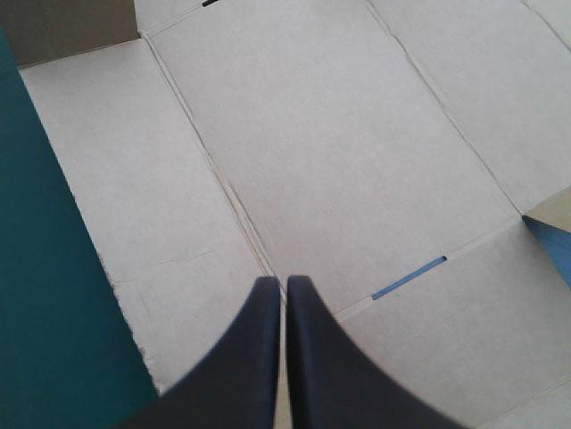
What offset, measured in the gripper's frame, separates the fingertips from the teal-green cover at pixel x=74, y=371 in cm?
Answer:
14.7cm left, 15.9cm down, 15.1cm forward
